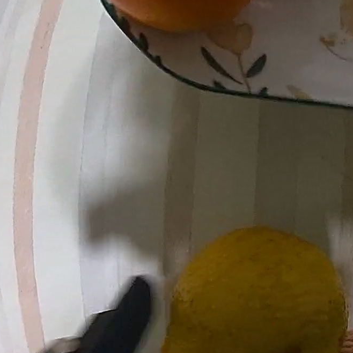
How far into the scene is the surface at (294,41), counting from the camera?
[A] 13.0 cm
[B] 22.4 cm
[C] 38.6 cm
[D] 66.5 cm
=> [A]
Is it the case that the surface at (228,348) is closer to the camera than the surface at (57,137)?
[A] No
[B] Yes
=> [B]
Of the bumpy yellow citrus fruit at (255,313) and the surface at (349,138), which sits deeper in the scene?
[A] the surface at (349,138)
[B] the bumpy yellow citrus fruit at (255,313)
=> [A]
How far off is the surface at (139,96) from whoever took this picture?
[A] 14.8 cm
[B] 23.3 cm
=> [A]
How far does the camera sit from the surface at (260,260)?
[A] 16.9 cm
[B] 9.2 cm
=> [B]
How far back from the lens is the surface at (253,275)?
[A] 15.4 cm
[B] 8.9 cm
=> [B]
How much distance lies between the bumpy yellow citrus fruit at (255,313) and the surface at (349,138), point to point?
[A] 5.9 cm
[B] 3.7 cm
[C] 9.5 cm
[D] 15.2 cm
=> [C]
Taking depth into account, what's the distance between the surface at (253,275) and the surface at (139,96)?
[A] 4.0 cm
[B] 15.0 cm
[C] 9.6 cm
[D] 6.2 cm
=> [C]
